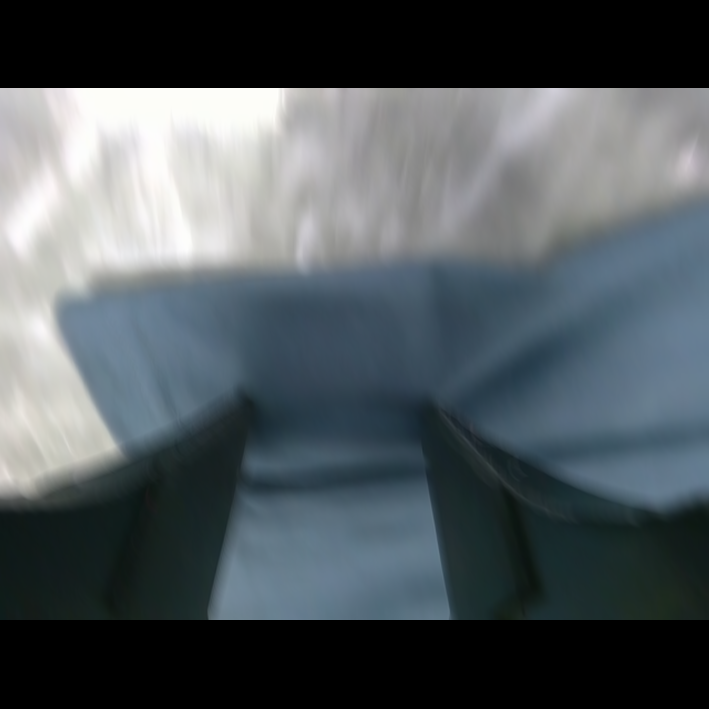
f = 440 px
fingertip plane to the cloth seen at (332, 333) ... 1.2 centimetres
